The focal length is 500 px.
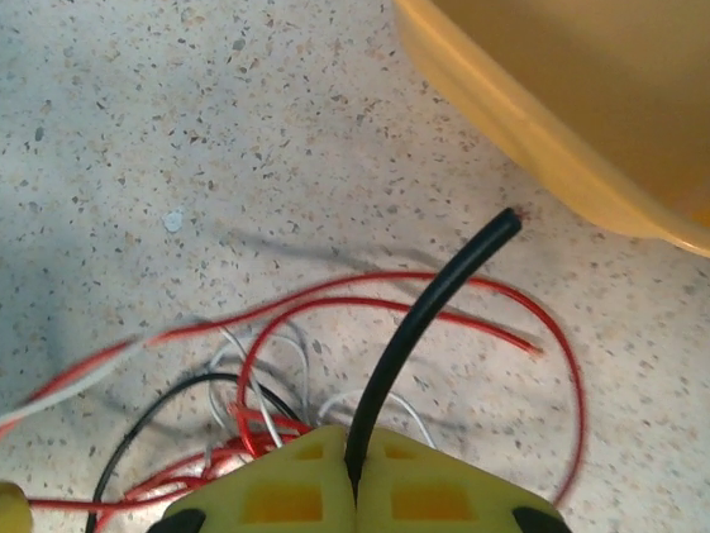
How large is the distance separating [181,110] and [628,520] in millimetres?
225

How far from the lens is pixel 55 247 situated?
0.620 feet

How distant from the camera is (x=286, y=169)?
0.186m

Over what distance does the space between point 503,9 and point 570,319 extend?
115mm

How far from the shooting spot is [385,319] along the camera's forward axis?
7.22 inches

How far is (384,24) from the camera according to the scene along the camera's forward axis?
18.5 cm

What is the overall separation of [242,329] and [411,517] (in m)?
0.124

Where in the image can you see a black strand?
(430,307)

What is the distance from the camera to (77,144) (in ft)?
0.621

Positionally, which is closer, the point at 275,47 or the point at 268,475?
the point at 268,475

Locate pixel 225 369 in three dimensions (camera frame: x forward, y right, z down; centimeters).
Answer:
(18.6, -4.9, 3.9)

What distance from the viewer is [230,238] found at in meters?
0.186

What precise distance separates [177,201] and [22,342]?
8.2 centimetres

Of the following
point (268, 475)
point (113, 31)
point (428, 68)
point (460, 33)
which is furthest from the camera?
point (113, 31)

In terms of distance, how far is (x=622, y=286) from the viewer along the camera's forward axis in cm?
18.0

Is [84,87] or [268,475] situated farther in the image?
[84,87]

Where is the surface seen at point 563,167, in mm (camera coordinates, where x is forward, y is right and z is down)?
(129, 54, -26)

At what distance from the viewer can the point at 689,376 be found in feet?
0.585
